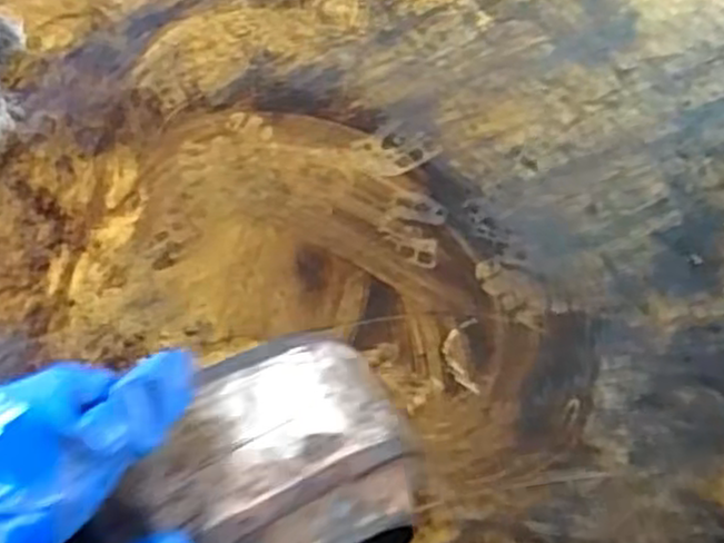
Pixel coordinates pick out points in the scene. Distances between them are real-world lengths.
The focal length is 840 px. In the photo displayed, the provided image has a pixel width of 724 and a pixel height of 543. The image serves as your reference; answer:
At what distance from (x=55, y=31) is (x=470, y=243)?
556 mm

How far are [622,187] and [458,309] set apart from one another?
229 millimetres

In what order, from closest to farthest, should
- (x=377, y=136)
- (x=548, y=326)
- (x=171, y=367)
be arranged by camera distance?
(x=171, y=367), (x=548, y=326), (x=377, y=136)

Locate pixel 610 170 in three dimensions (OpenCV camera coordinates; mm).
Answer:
(255, -106, 898)

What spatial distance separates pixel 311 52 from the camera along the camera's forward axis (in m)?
0.97

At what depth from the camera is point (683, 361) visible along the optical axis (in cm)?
78.8

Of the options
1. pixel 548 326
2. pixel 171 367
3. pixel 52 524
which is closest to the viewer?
pixel 52 524

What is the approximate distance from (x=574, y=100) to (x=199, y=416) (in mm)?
685

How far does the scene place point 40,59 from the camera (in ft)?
3.11

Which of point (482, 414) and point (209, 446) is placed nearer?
point (209, 446)

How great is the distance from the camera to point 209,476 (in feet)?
1.23

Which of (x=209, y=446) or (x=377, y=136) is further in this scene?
(x=377, y=136)

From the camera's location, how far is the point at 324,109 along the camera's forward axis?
923mm

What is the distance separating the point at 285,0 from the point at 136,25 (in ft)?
0.60

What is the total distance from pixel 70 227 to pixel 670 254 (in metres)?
0.59

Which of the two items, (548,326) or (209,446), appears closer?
(209,446)

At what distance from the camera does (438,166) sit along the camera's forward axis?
89.2cm

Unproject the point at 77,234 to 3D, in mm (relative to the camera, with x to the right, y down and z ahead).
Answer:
(-286, -38, 825)

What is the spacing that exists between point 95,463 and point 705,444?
1.888 feet

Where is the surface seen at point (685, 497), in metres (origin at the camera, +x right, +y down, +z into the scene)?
(0.263, 0.185, 0.724)

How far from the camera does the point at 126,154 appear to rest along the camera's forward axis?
0.88 m

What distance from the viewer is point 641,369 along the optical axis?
777 mm

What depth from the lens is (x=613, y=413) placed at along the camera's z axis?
0.76 metres
